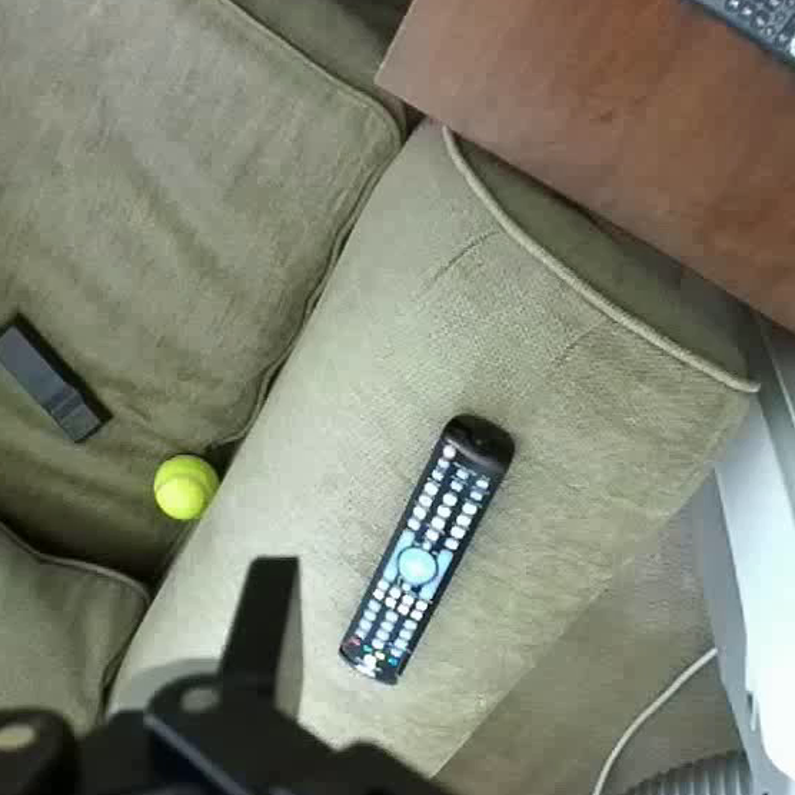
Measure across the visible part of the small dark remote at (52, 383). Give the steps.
Actual size ≈ 12.5 cm
Edges: (2, 330), (96, 430)
Apparent size = √((96 − 2)² + (430 − 330)²) = 137 px
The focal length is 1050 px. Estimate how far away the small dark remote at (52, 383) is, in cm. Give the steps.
Depth = focal length × actual size ÷ apparent size = 1050 × 12.5 ÷ 137 = 95.8 cm
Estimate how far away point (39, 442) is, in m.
1.042
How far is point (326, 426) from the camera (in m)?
0.754
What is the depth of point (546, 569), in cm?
72.1
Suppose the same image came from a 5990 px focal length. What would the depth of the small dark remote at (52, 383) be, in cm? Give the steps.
Depth = focal length × actual size ÷ apparent size = 5990 × 12.5 ÷ 137 = 546.5 cm
